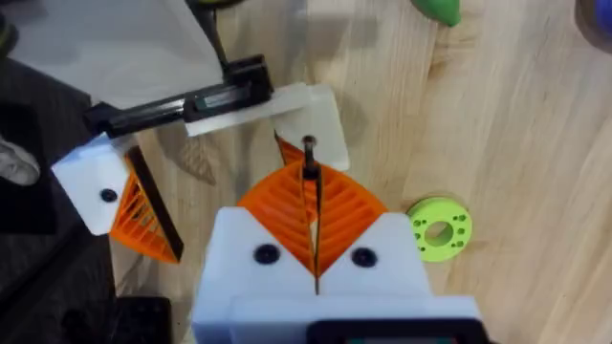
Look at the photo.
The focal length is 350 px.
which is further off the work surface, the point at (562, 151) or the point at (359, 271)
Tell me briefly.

It's the point at (359, 271).

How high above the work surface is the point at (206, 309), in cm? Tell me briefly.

It's 31.0 cm up.

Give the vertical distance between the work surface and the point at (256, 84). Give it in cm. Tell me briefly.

It's 19.2 cm up.

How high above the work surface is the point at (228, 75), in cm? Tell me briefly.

It's 19.1 cm up.

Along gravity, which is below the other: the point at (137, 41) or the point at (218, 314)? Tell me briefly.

It's the point at (137, 41).

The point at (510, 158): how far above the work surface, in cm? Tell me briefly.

It's 0.0 cm up.

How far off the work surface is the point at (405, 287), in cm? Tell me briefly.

It's 30.5 cm up.

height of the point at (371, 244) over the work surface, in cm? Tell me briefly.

Its height is 28.6 cm.

